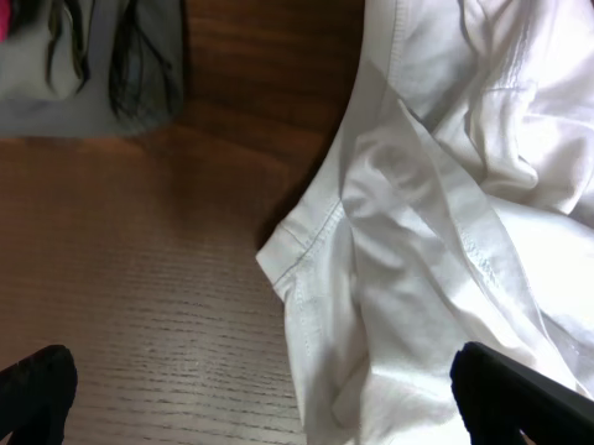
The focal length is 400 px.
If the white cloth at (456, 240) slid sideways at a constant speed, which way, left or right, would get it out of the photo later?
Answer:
left
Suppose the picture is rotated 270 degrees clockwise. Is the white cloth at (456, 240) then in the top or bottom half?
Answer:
top
